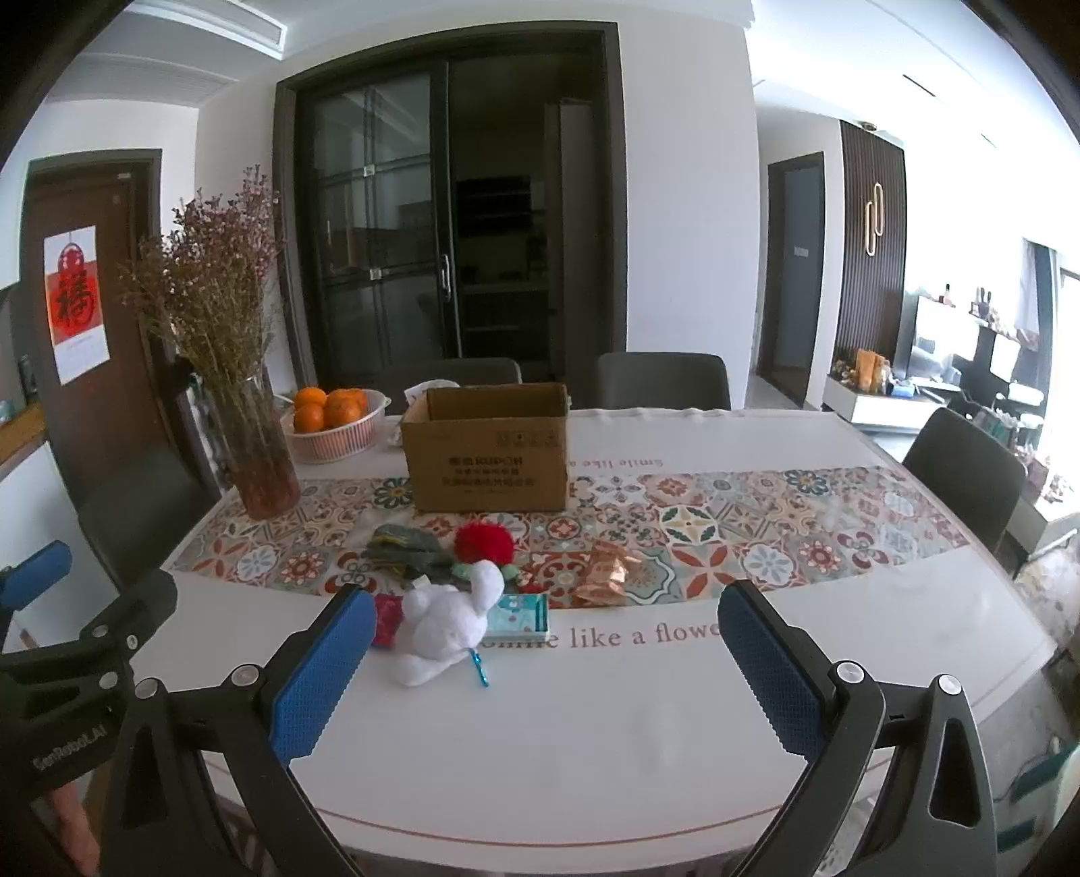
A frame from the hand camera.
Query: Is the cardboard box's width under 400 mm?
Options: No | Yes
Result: Yes
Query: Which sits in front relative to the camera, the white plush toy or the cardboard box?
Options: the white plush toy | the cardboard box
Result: the white plush toy
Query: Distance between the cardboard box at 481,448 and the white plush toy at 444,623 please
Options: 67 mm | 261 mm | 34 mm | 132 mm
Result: 261 mm
